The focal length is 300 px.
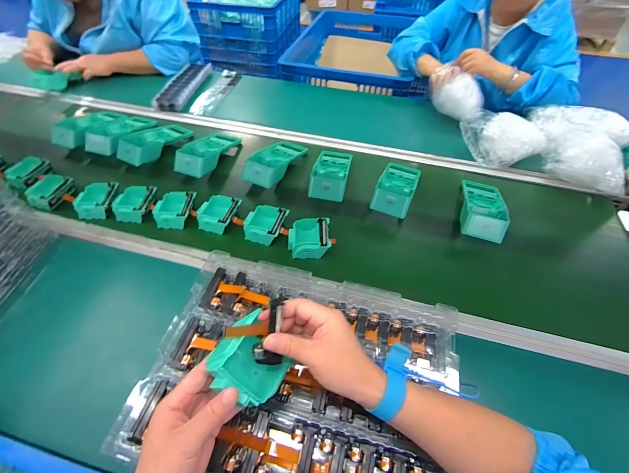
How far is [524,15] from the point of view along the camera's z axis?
901 millimetres

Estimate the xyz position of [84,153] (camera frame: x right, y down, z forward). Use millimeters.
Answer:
(-601, -218, 775)

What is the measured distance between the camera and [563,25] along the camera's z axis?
2.886 feet

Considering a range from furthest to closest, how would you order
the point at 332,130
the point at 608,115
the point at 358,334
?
the point at 332,130 → the point at 608,115 → the point at 358,334

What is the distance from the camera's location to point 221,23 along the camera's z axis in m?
1.642

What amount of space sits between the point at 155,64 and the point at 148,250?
2.611 feet

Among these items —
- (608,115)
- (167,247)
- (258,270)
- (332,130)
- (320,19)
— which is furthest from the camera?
(320,19)

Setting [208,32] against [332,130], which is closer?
[332,130]

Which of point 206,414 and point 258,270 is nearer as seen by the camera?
point 206,414

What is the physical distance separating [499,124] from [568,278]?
421 millimetres

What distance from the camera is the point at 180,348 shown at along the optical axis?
0.395 metres

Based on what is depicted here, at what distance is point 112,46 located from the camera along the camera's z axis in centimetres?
102.6

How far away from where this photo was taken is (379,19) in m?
1.539

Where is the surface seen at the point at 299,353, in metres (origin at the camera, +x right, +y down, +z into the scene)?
(-0.015, 0.115, 0.291)

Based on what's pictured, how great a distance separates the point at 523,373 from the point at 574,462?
48.5 cm

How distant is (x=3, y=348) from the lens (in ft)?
1.578

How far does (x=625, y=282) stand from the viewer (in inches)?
25.18

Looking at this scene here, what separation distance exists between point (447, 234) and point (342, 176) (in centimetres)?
26.9

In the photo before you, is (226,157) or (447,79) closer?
(226,157)

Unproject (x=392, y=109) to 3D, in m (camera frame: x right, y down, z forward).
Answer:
(0.281, -0.457, 1.065)

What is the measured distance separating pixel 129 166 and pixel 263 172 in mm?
359

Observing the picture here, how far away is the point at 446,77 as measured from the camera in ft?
2.908

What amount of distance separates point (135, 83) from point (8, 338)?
980 mm
